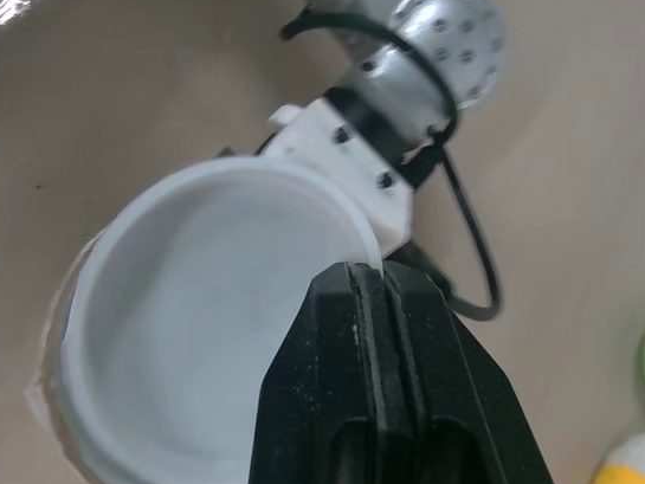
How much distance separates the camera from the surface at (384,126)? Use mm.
It's roughly 200 mm from the lens.

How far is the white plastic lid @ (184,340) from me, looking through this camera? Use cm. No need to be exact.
Roughly 11 cm.

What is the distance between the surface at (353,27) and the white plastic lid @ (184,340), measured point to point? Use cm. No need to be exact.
The distance is about 14 cm.

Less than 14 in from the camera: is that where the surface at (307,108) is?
yes

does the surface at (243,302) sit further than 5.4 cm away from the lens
yes

